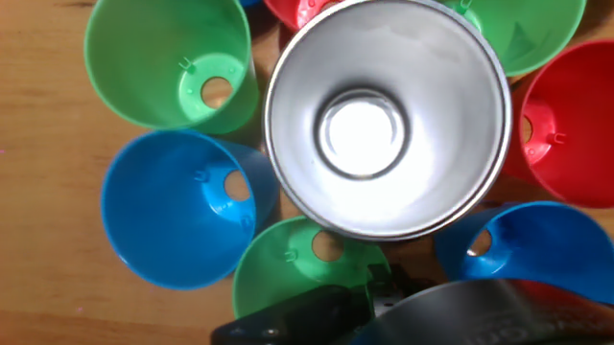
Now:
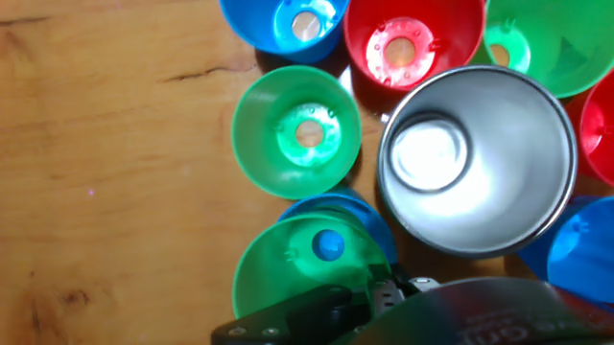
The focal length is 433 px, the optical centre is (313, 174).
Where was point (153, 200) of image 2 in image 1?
[30, 144]
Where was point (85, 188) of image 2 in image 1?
out of view
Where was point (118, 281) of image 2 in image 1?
out of view
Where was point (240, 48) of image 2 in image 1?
out of view
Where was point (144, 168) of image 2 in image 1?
[26, 104]
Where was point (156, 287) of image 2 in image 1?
[21, 246]
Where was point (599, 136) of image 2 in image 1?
[548, 145]
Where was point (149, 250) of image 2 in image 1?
[18, 202]
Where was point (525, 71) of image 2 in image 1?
hidden
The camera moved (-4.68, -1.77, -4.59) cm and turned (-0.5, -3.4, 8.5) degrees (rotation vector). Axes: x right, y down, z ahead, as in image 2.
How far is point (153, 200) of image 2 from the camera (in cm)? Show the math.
Match in image 1: (30, 144)
Lens distortion: small
Corrected for the turn = (30, 144) rotated by (0.5, 3.4, -8.5) degrees = (64, 180)
Shift in x = 64 - 153 = -89 px
Pixels from centre = 64 - 313 = -249 px
Depth = (focal length * move right - pixels from centre * move ahead) / shift = (433 * (-4.68) - (-249) * (-4.59)) / (-89) = (-2026.44 - 1142.91) / (-89) = -3169.35 / (-89) = 35.6 cm
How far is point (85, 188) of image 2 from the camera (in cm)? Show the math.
Match in image 1: out of view, so can't triangulate
Estimated depth ≈ 36.2 cm
